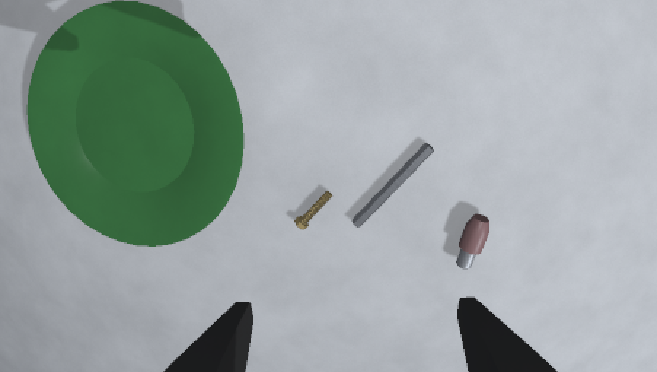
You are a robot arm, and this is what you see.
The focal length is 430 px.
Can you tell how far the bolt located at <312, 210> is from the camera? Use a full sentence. From the look of it, the bolt located at <312, 210> is 25.3 cm from the camera.
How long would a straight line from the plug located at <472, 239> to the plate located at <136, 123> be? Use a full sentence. The estimated distance from the plate located at <136, 123> to the plug located at <472, 239> is 21.4 cm.
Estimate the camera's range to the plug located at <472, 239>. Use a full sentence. The plug located at <472, 239> is at a depth of 24.3 cm.
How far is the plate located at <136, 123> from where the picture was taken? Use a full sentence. The plate located at <136, 123> lies at roughly 24.0 cm from the camera.
